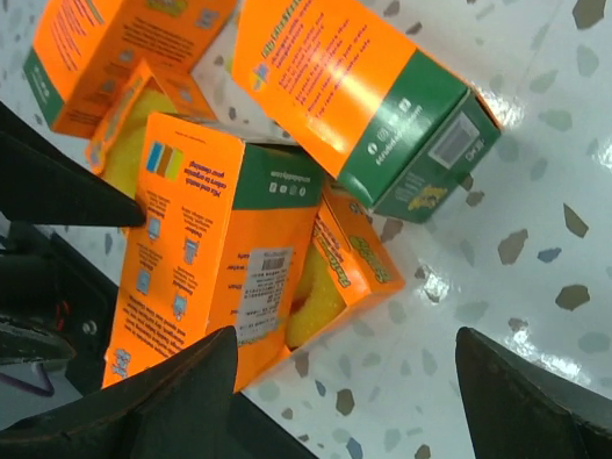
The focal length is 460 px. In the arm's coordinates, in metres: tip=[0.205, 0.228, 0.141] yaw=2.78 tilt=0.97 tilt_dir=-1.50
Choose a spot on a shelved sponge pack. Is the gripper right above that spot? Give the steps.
Shelved sponge pack: pixel (228, 196)
Spot straight below the gripper: (466, 309)
Offset right in the image ≈ -0.069 m
Offset up in the image ≈ 0.053 m
Image right, in the arm's axes = (cos(yaw), sin(yaw)) = (cos(2.78), sin(2.78)) = (-0.935, 0.354)
Image up, in the arm's axes = (-sin(yaw), cos(yaw)) = (-0.354, -0.935)
Move = offset right × image right + offset up × image up = -0.069 × (-0.935, 0.354) + 0.053 × (-0.354, -0.935) = (0.046, -0.074) m
Target = tip + move = (0.205, 0.228) + (0.046, -0.074) = (0.251, 0.154) m
Distance to move = √(0.046² + (-0.074)²) = 0.087 m
Lined up (within 0.02 m)? 0.087 ≥ 0.02, so no
